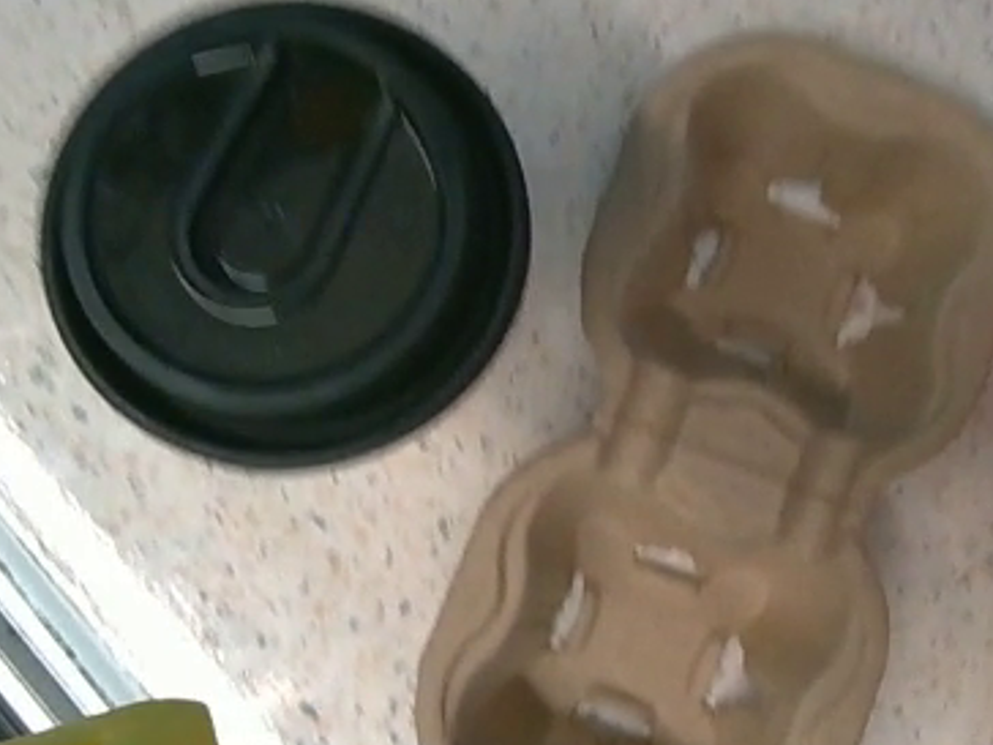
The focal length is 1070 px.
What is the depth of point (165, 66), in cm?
18.5
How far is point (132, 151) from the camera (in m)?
0.18
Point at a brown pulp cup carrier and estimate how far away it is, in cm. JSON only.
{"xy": [650, 672], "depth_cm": 29.4}
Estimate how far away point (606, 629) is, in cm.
29.5
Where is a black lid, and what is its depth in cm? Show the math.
Location: (287, 208)
Opposite edges: (45, 234), (527, 234)
Span in pixels = 527 − 45 = 482 px
Actual span ≈ 8.5 cm
Distance from the camera = focal length × actual span / span in pixels = 1070 × 8.5 / 482 = 18.9 cm
